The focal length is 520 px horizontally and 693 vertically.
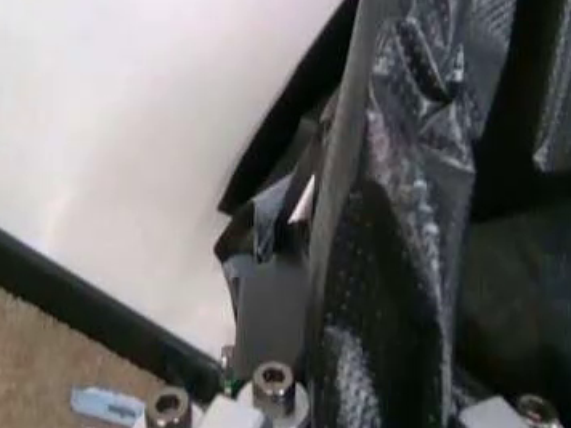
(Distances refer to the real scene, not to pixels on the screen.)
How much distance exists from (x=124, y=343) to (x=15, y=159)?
7.28 inches

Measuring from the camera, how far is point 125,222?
46.9cm

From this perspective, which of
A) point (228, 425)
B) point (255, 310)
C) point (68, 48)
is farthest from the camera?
point (68, 48)

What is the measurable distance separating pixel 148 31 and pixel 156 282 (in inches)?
7.96

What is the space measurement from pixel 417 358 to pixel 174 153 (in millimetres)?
374

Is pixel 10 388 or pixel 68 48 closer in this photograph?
pixel 68 48

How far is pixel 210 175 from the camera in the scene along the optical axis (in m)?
0.449

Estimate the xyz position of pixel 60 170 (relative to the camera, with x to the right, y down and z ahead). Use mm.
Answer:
(-191, -27, 436)

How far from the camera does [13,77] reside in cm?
39.0

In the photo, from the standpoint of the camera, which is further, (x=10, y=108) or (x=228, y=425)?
(x=10, y=108)

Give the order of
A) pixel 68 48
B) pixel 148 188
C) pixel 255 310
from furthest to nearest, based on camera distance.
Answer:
pixel 148 188 → pixel 68 48 → pixel 255 310

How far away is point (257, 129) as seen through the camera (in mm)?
420

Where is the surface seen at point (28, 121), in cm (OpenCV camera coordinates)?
(-20.5, -5.5, 41.0)

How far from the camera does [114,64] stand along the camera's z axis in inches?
15.45

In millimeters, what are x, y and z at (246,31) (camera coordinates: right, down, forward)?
(-29, -100, 386)

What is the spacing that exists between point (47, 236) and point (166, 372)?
0.172 meters

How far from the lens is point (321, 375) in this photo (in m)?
0.088

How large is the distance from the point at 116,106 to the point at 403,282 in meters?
0.367

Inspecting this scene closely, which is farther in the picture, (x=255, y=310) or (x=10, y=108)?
(x=10, y=108)

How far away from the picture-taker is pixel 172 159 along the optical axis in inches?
17.28

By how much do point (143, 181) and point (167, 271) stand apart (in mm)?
85

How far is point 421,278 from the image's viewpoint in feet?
0.269

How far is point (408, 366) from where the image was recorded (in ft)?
0.276
